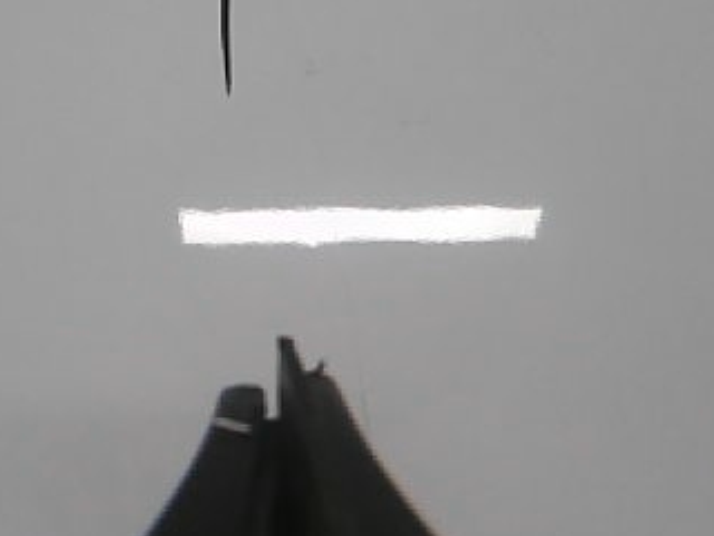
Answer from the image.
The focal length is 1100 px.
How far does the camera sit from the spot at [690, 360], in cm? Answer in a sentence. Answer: From where the picture was taken, the spot at [690, 360] is about 37.4 cm away.
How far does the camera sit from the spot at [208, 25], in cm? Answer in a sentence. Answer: From where the picture was taken, the spot at [208, 25] is about 36.6 cm away.
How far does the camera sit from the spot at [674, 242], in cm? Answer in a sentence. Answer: From where the picture was taken, the spot at [674, 242] is about 37.5 cm away.
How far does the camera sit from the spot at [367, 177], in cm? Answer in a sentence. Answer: From where the picture was taken, the spot at [367, 177] is about 36.8 cm away.
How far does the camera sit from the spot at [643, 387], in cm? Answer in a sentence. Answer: From where the picture was taken, the spot at [643, 387] is about 37.3 cm away.
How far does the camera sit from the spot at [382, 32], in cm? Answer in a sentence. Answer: From where the picture was taken, the spot at [382, 32] is about 37.1 cm away.
